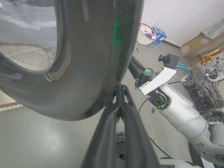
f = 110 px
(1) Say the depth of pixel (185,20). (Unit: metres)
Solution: ~1.43 m
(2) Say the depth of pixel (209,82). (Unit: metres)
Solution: ~1.46 m
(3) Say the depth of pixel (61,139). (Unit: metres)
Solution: ~0.57 m
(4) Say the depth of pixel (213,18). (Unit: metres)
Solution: ~1.47 m
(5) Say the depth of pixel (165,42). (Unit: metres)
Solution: ~1.86 m
